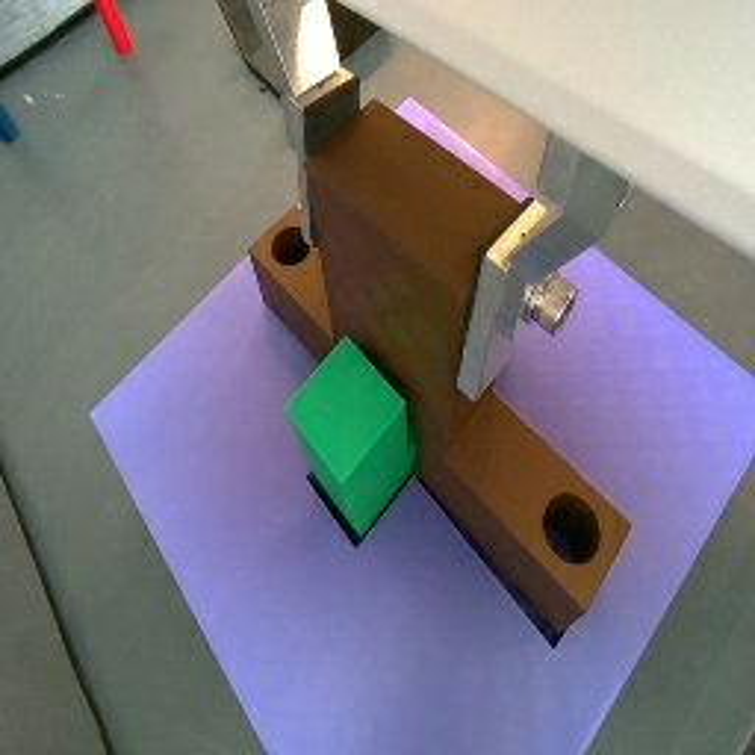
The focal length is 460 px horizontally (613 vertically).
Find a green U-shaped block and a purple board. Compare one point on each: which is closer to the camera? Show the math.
Green U-shaped block: at (352, 426), depth ≈ 15.6 cm
Purple board: at (399, 644), depth ≈ 18.1 cm
Depths: 15.6 < 18.1
Closer: green U-shaped block
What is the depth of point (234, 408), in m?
0.225
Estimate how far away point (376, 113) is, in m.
0.149
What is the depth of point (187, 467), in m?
0.216
